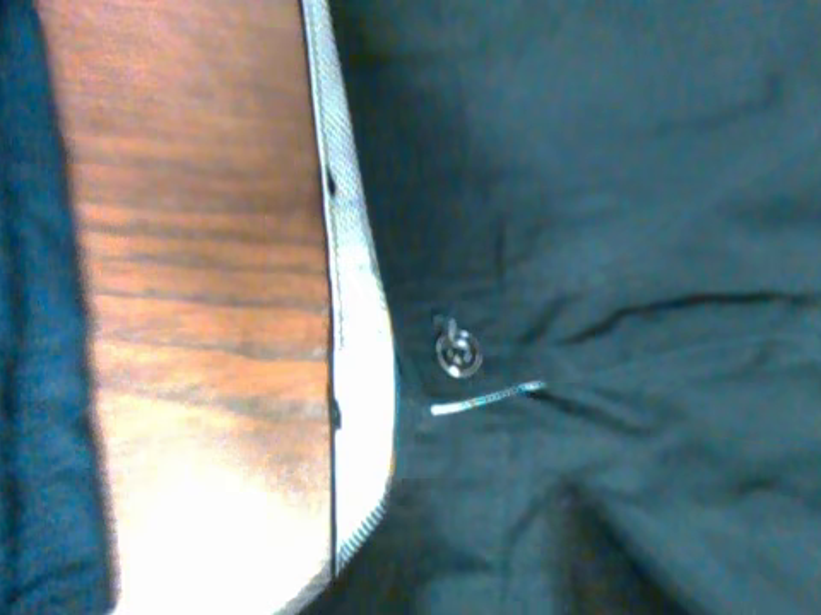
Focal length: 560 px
from the camera's view, the navy garment @ [24, 540] is, relative to the black garment @ [700, 188], on the left.
compared to the navy garment @ [24, 540], the small metal snap button @ [457, 344] is more to the right in this shot.
Looking at the image, the navy garment @ [24, 540] is positioned relative to the black garment @ [700, 188] in this vertical direction: down.
Sliding the small metal snap button @ [457, 344] over to the black garment @ [700, 188] would move it in the image in this vertical direction: up.
toward the navy garment @ [24, 540], the camera-relative depth direction for the black garment @ [700, 188]: closer
